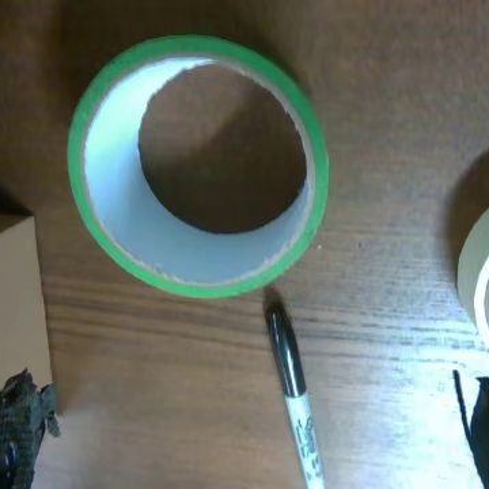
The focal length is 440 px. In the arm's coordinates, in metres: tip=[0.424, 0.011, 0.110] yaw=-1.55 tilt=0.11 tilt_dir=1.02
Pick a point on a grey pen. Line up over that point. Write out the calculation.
Grey pen: at (284, 345)
Spot straight below the gripper: (277, 272)
Error right in the image ≈ 0.002 m
Error up in the image ≈ -0.058 m
Image right, in the arm's axes = (cos(yaw), sin(yaw)) = (cos(-1.55), sin(-1.55)) = (0.021, -1.000)
Image up, in the arm's axes = (-sin(yaw), cos(yaw)) = (1.000, 0.021)
Move = error right × image right + error up × image up = 0.002 × (0.021, -1.000) + (-0.058) × (1.000, 0.021) = (-0.058, -0.003) m
Target = tip + move = (0.424, 0.011) + (-0.058, -0.003) = (0.366, 0.008) m
Length of the move = √((-0.058)² + (-0.003)²) = 0.058 m
Lined up before the move (within 0.02 m)? 0.058 ≥ 0.02, so no
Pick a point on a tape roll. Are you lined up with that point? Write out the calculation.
Tape roll: at (194, 262)
Spot straight below the gripper: (277, 272)
Error right in the image ≈ -0.035 m
Error up in the image ≈ -0.005 m (as if seen from straight overhead; perspective puts the point's pixel above the landing spot)
Image right, in the arm's axes = (cos(yaw), sin(yaw)) = (cos(-1.55), sin(-1.55)) = (0.021, -1.000)
Image up, in the arm's axes = (-sin(yaw), cos(yaw)) = (1.000, 0.021)
Move = error right × image right + error up × image up = -0.035 × (0.021, -1.000) + (-0.005) × (1.000, 0.021) = (-0.006, 0.035) m
Target = tip + move = (0.424, 0.011) + (-0.006, 0.035) = (0.418, 0.046) m
Length of the move = √((-0.006)² + 0.035²) = 0.036 m
Lined up (within 0.02 m)? 0.036 ≥ 0.02, so no
